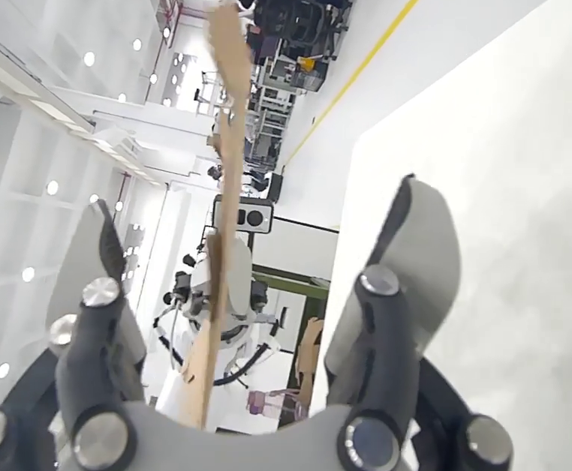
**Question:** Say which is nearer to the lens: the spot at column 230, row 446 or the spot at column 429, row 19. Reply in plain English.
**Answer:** Of the spot at column 230, row 446 and the spot at column 429, row 19, the one in front from the camera's view is the spot at column 230, row 446.

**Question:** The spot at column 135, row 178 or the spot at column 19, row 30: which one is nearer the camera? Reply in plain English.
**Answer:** Comparing the spot at column 135, row 178 and the spot at column 19, row 30, the smaller distance from the camera belongs to the spot at column 19, row 30.

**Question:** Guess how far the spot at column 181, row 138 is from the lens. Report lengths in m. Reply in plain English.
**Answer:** From the lens, the spot at column 181, row 138 is about 4.73 m away.

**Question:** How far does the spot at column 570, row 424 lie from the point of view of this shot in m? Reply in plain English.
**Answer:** Seen from the camera, the spot at column 570, row 424 lies at a depth of 0.21 m.

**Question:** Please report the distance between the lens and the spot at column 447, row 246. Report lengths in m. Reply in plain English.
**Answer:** The z-distance from the camera to the spot at column 447, row 246 is 0.09 m.

